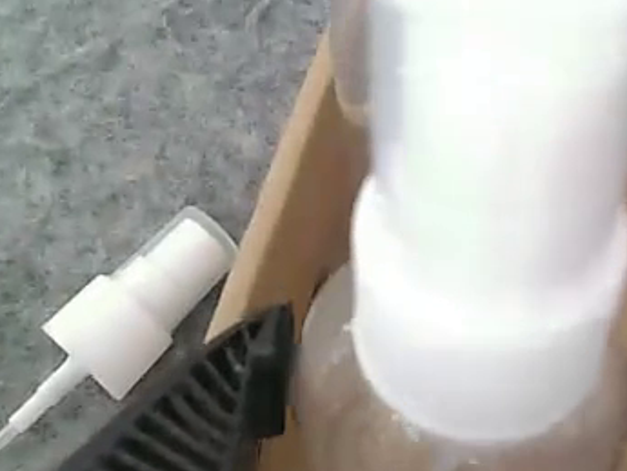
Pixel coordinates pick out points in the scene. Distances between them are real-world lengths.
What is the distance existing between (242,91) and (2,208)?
6.9cm

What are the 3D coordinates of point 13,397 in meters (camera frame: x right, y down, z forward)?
(-0.070, 0.038, 0.203)

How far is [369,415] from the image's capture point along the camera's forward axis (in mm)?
113

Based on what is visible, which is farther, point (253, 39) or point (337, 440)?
point (253, 39)

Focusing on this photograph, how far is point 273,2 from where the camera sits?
0.772ft

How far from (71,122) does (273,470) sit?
108 millimetres

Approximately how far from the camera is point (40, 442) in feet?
0.65

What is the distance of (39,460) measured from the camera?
0.20m

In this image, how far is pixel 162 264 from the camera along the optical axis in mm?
192

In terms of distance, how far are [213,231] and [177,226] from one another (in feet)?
0.04

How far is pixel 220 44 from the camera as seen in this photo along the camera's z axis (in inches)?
9.14

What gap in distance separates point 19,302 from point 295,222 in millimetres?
86

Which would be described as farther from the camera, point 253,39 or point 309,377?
point 253,39

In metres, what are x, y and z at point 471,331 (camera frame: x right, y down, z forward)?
(0.018, 0.011, 0.090)

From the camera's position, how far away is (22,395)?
0.667ft

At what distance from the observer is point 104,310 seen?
0.610 feet

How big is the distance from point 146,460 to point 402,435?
0.109 ft

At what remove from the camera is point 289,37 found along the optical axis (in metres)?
0.23

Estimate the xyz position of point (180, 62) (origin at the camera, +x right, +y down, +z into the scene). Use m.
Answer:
(-0.037, -0.048, 0.231)

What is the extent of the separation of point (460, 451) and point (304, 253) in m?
0.07
